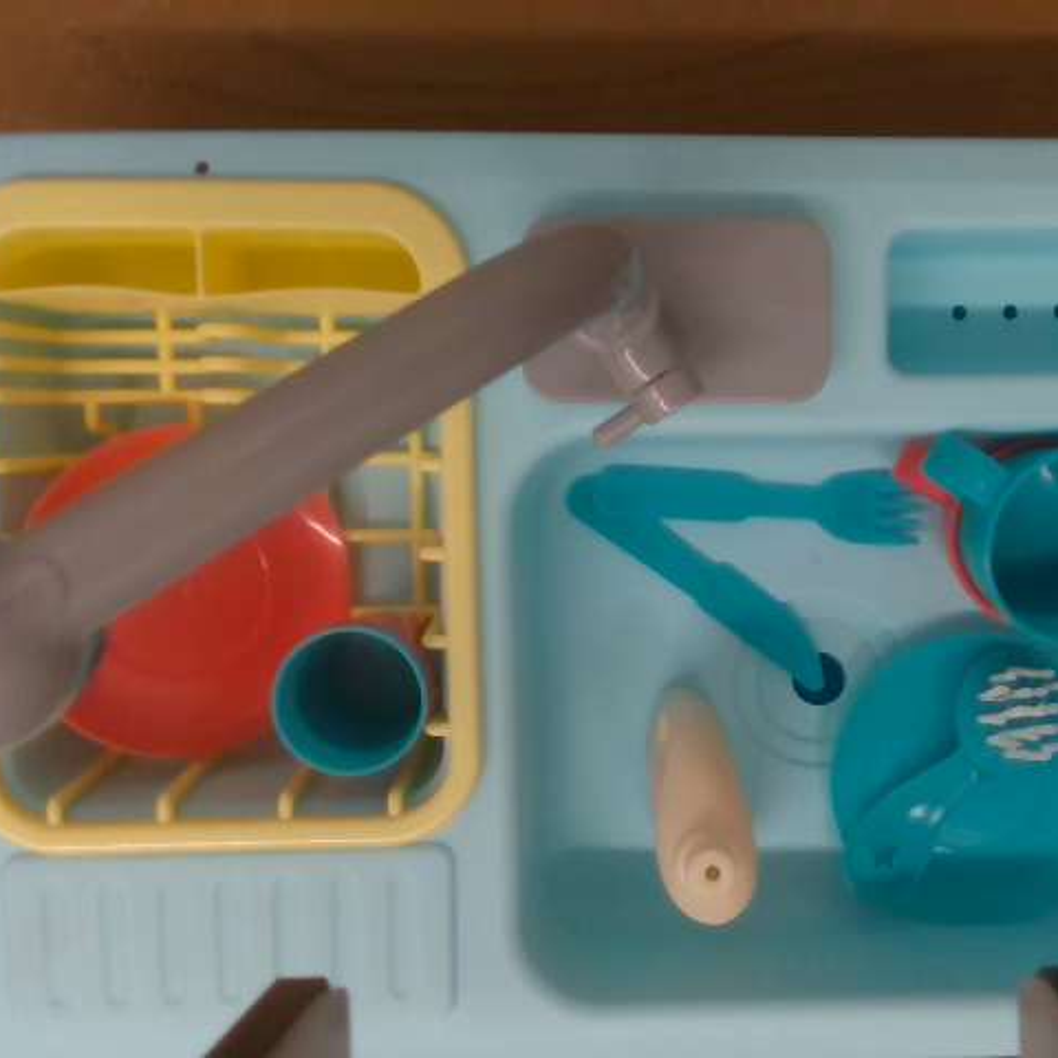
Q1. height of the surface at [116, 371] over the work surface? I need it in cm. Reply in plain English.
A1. Its height is 6.1 cm.

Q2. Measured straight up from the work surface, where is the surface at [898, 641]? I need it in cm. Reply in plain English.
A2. It's 4.0 cm up.

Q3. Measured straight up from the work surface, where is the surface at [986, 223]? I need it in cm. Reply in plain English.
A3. Its height is 10.0 cm.

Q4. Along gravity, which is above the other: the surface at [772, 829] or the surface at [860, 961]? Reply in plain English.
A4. The surface at [860, 961] is higher.

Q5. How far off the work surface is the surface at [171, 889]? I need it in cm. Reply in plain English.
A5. Its height is 10.5 cm.

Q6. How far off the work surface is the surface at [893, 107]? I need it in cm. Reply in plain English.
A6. Its height is 0.0 cm.

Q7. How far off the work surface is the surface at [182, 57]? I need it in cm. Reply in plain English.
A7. Its height is 0.0 cm.

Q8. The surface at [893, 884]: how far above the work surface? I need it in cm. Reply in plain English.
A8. Its height is 5.7 cm.

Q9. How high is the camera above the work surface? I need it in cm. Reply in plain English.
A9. The camera is at 48.7 cm.

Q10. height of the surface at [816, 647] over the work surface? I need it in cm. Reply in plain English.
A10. Its height is 3.9 cm.

